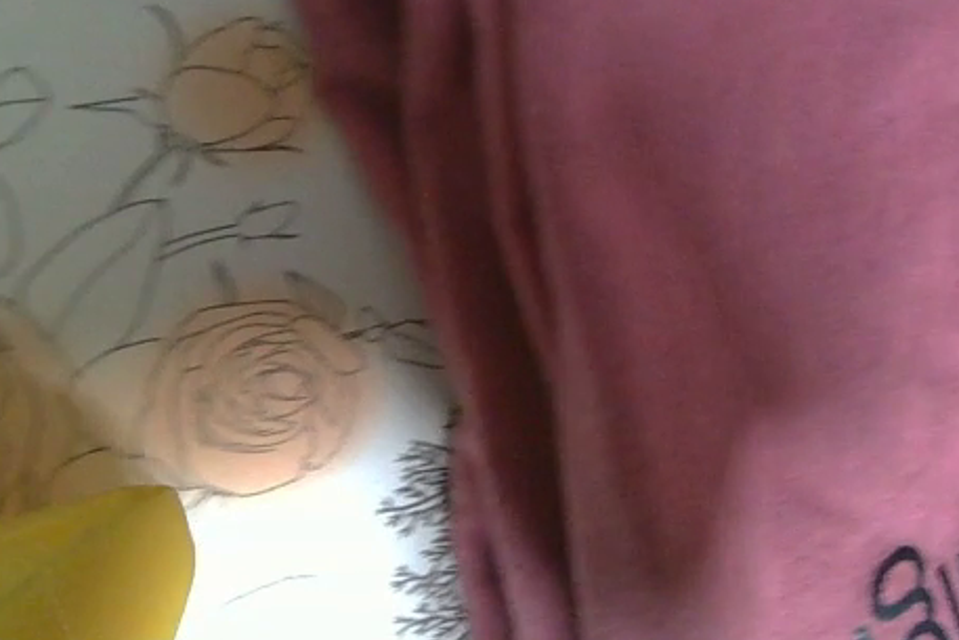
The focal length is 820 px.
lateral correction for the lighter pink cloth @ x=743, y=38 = right
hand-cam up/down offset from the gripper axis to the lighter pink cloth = 4.6 cm up
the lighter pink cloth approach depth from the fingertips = 4.1 cm
